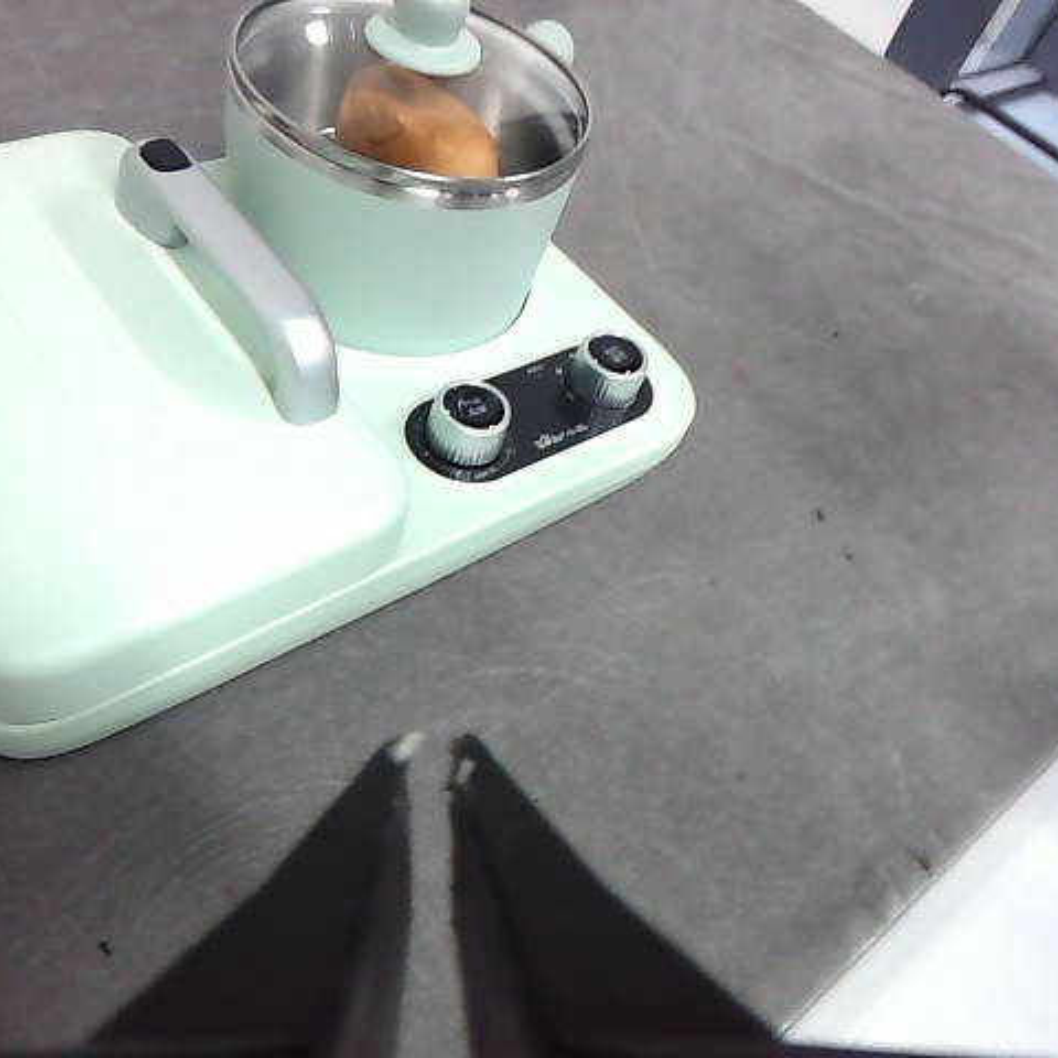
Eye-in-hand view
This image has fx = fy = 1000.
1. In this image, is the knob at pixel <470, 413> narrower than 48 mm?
yes
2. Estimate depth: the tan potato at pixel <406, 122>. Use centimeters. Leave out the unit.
42.1
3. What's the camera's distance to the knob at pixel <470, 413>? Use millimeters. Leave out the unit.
416
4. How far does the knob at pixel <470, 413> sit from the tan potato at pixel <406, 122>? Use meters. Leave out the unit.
0.126
